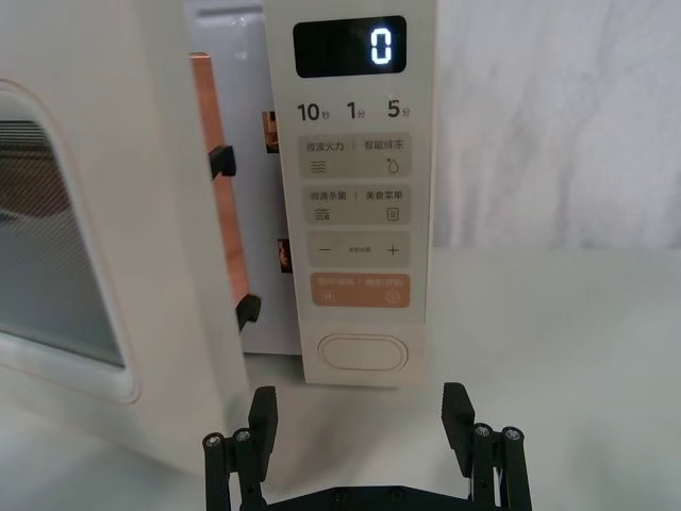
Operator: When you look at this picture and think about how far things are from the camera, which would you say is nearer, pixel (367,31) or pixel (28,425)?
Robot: Pixel (367,31)
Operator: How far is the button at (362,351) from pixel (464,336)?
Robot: 11.7 cm
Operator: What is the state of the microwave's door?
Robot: Open
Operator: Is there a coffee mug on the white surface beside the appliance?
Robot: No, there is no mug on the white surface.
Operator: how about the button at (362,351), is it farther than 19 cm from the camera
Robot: Yes
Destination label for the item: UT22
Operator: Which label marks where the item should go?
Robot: UT22
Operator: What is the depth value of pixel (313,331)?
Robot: 26.5 cm
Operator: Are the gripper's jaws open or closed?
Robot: The gripper's jaws are open.
